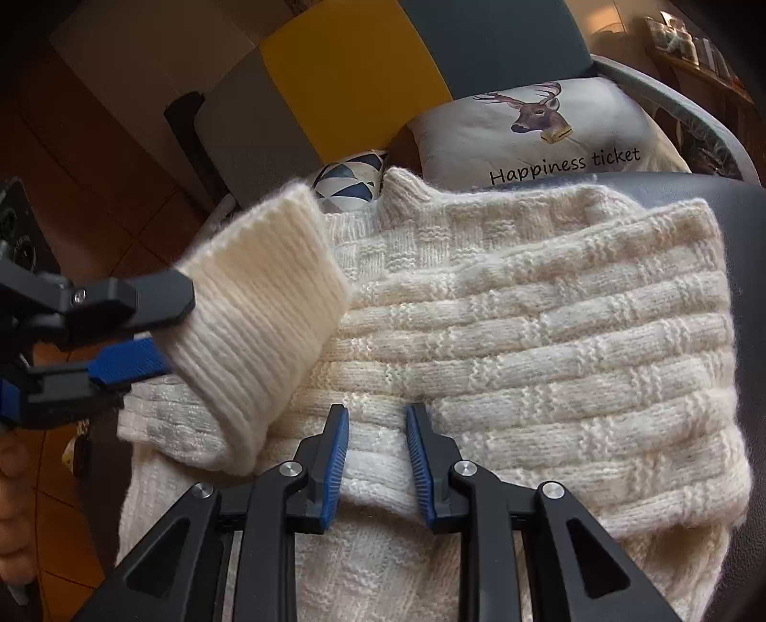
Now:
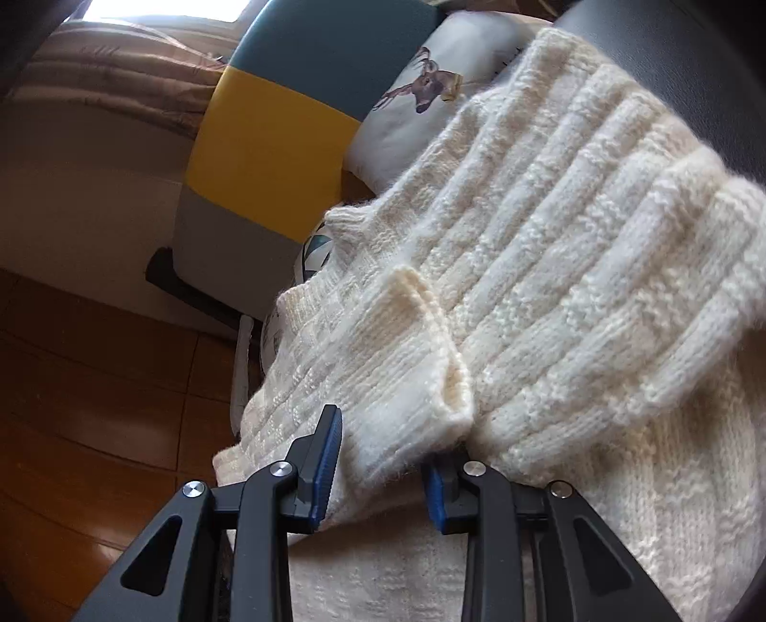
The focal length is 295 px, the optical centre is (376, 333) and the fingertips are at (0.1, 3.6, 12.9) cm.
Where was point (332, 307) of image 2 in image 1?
[345, 259]
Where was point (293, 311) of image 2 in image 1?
[299, 229]
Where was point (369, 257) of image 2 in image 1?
[412, 239]
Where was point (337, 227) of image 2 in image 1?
[396, 190]
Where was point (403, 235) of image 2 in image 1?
[458, 245]
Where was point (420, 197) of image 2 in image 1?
[496, 225]
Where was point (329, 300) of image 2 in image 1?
[344, 249]
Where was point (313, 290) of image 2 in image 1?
[330, 227]
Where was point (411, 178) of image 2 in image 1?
[500, 203]
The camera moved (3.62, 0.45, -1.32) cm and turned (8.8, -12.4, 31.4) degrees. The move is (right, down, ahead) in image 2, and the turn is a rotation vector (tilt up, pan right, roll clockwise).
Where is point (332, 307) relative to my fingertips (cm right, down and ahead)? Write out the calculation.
Same point in image 1: (345, 259)
Lens distortion: small
Without the rotation = (345, 259) rotated by (-8.8, 12.4, -31.4) degrees = (385, 313)
Shift in x = 385 - 332 = 53 px
Pixels from centre = 385 - 376 = 9 px
Depth = (focal length * move right - pixels from centre * move ahead) / shift = (295 * 3.62 - 9 * (-1.32)) / 53 = (1067.9 - (-11.88)) / 53 = 1079.78 / 53 = 20.4 cm
Right of the camera = (x - centre x) * depth / focal length = (332 - 376) * 20.4 / 295 = -3.0 cm
Down from the camera = (y - centre y) * depth / focal length = (307 - 333) * 20.4 / 295 = -1.8 cm
From the fingertips = (right, down, depth) - fingertips = (-3.0, -1.8, 20.4) - (0.1, 3.6, 12.9) = (-3.1, -5.4, 7.5) cm
Between the fingers? no
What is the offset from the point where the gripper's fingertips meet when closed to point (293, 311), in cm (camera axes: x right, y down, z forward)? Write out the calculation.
Same point in image 1: (299, 229)
Lens distortion: too large to triangulate
Depth ≈ 25.8 cm
Right of the camera ≈ -7.4 cm
Down from the camera ≈ -2.0 cm
From the fingertips = (right, down, depth) - fingertips = (-7.4, -2.0, 25.8) - (0.1, 3.6, 12.9) = (-7.5, -5.6, 12.9) cm
Between the fingers? no
